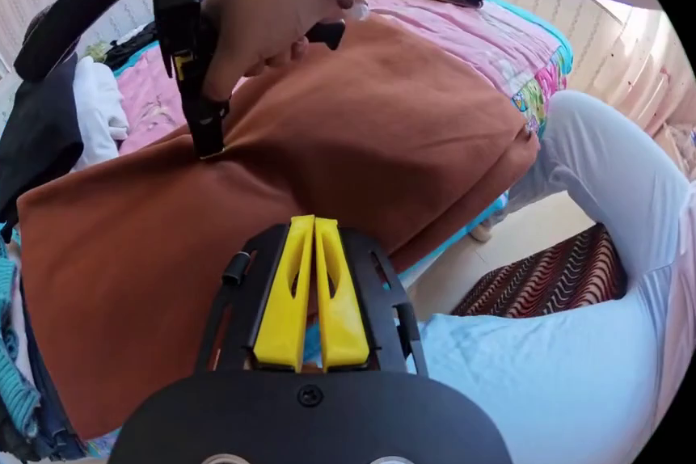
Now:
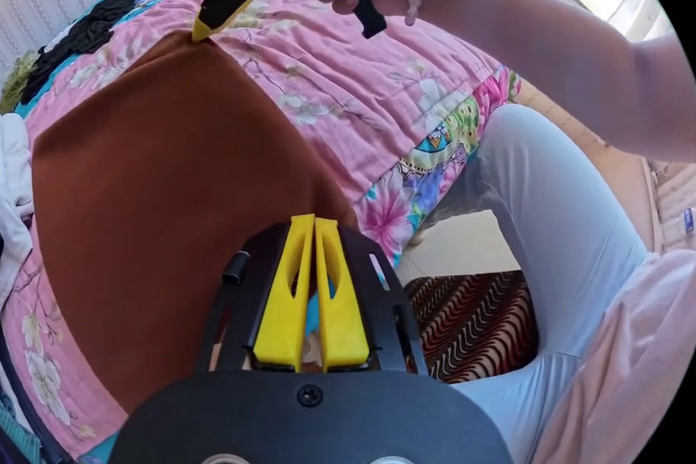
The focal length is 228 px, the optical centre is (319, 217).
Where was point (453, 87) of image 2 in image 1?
[521, 69]
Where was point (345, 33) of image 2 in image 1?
[432, 26]
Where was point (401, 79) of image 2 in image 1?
[484, 57]
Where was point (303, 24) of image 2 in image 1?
[397, 17]
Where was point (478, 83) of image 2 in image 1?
[536, 70]
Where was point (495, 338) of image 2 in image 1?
[591, 277]
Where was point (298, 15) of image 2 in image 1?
[391, 11]
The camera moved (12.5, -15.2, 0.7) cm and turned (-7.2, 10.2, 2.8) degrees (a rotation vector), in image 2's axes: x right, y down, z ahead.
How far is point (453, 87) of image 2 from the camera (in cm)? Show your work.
Same point in image 1: (521, 69)
Lens distortion: too large to triangulate
Depth by eye ≈ 34.2 cm
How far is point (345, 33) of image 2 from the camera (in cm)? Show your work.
Same point in image 1: (432, 26)
Lens distortion: too large to triangulate
Depth by eye ≈ 35.0 cm
